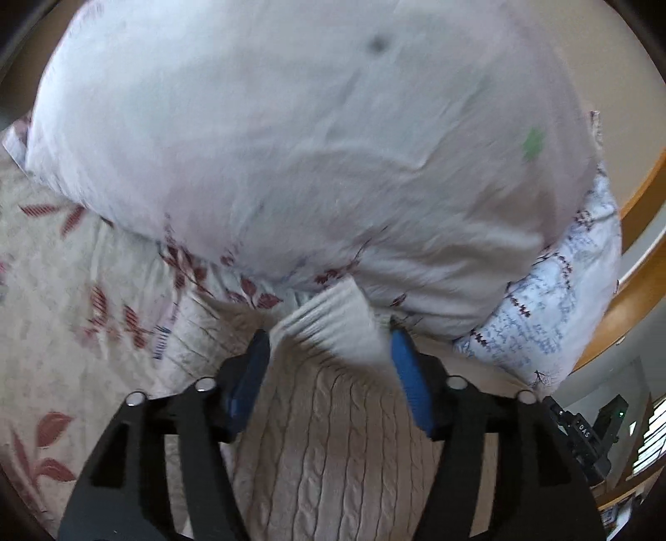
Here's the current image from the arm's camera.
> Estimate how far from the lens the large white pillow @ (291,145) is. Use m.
Its depth is about 0.094 m.
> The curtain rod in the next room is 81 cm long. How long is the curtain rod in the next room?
The curtain rod in the next room is 81 cm long.
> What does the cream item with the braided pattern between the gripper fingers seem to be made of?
It seems to be made of knitted fabric.
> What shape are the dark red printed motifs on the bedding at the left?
Leaf shapes on stems
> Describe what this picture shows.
A black gripper with blue pads on its fingers is over a cream cable-knit item on a bed with leaf-patterned bedding and pillows.
